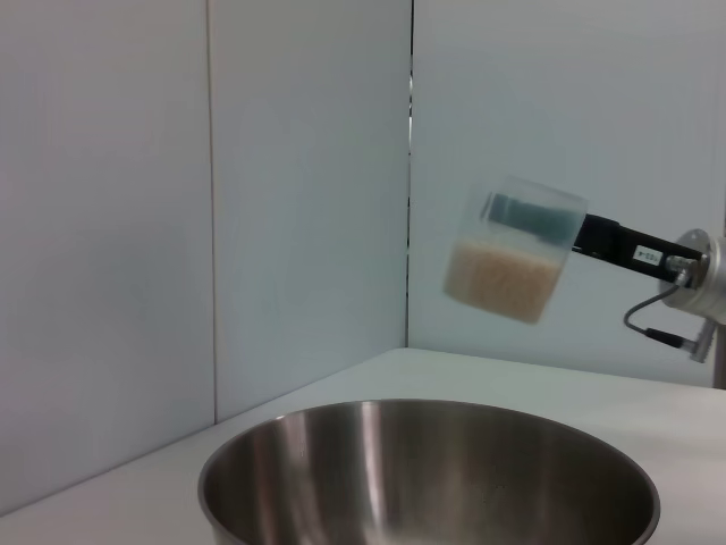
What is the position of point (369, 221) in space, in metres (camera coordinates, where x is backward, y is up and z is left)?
(-0.883, 0.068, -0.018)

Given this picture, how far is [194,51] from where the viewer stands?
60.8 centimetres

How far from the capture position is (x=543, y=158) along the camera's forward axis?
882 mm

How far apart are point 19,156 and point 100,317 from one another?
135 mm

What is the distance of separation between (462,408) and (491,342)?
1.617ft

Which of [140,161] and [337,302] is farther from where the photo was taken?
[337,302]

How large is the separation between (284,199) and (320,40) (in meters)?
0.188

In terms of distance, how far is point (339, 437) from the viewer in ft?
1.460

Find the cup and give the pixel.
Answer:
(516, 250)

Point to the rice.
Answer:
[497, 275]

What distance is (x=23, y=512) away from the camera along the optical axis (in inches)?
19.15

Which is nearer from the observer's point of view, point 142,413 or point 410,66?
point 142,413

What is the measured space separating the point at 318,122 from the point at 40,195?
1.164 ft

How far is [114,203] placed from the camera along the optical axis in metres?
0.544

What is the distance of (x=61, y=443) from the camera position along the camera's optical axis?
51.8 centimetres

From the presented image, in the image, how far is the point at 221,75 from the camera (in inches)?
25.12

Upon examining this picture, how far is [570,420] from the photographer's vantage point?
26.86 inches

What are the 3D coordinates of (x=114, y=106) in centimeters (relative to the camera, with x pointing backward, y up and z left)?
(-53.9, 13.1, 18.6)

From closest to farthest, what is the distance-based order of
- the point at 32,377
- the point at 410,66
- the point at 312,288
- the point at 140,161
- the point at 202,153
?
the point at 32,377
the point at 140,161
the point at 202,153
the point at 312,288
the point at 410,66
